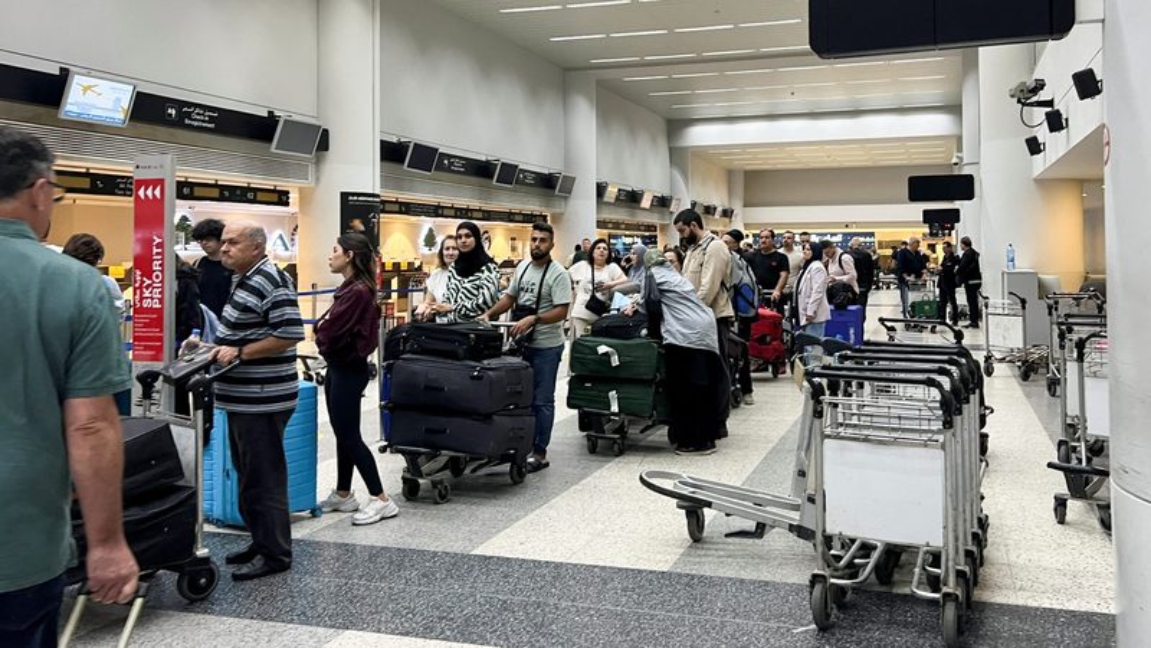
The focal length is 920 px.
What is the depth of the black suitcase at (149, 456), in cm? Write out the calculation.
Edge pixels: (140, 416), (140, 502)
Actual size ≈ 34.3 cm
Size in pixels = 502 − 416 = 86 px
Distance = focal length × actual size / size in pixels = 920 × 34.3 / 86 = 366.9 cm
